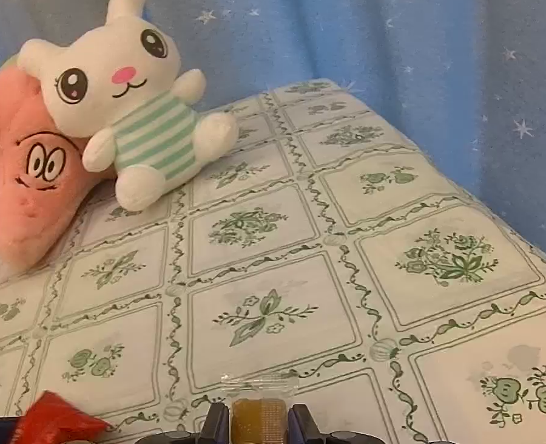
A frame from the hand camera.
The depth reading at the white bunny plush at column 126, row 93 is thirteen inches.
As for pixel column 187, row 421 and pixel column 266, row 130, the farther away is pixel column 266, row 130.
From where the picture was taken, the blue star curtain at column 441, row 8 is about twenty-one inches away.
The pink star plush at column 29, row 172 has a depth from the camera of fourteen inches.
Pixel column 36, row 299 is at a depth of twelve inches.
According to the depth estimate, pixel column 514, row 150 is twenty-four inches from the camera.
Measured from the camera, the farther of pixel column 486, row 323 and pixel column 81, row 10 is pixel column 81, row 10.
